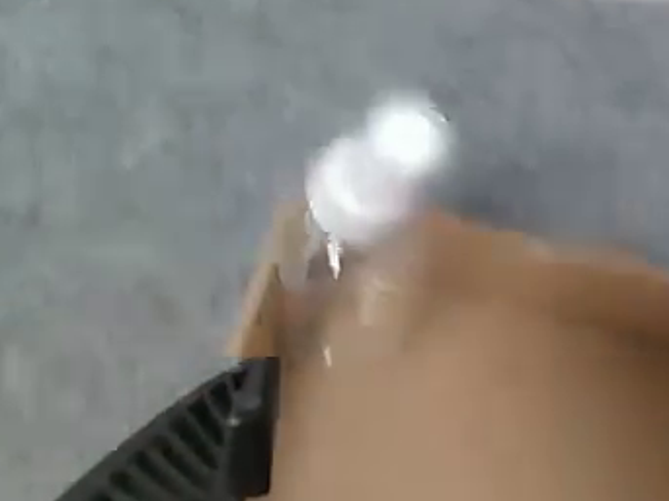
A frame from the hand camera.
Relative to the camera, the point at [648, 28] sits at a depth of 502 mm.
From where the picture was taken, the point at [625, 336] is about 405 mm away.
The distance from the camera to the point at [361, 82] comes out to 473 mm.
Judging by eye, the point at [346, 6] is 493 mm from the camera.
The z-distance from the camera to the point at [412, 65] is 482 mm.
